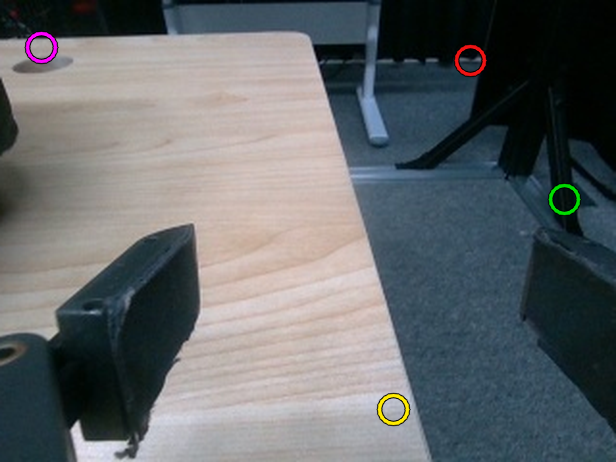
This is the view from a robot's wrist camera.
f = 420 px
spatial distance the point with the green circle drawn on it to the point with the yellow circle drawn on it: 1160 mm
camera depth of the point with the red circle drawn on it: 2125 mm
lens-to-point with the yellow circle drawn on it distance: 131 mm
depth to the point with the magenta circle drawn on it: 432 mm
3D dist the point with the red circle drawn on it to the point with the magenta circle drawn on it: 2140 mm
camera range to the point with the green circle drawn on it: 1081 mm
